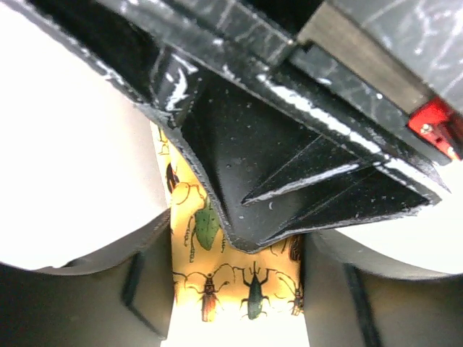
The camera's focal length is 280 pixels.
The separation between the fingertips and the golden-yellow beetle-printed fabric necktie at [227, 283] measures 4.0cm.
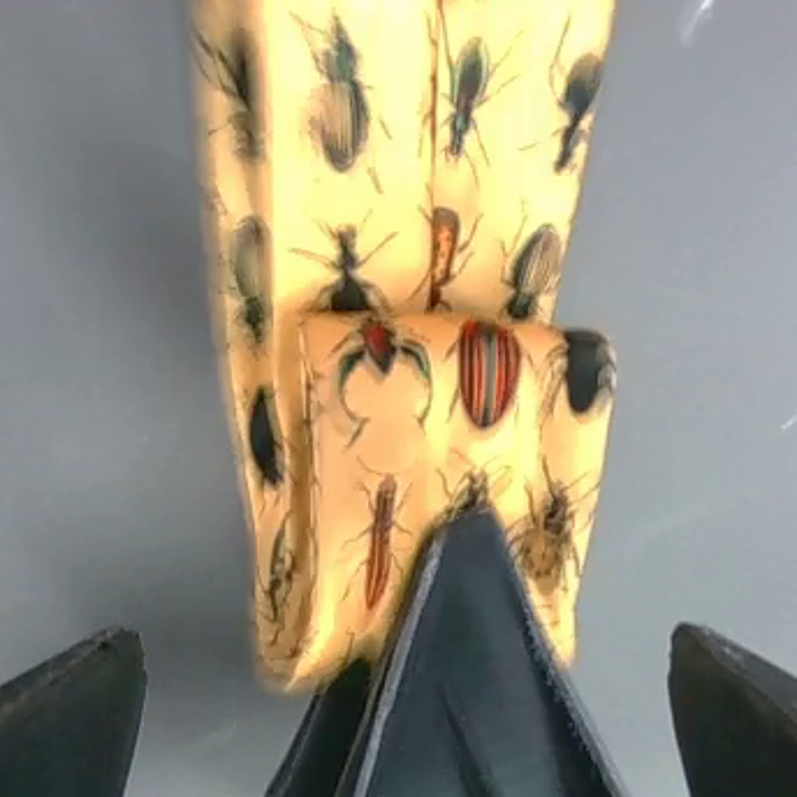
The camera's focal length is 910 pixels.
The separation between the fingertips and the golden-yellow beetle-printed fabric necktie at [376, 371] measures 4.9cm.
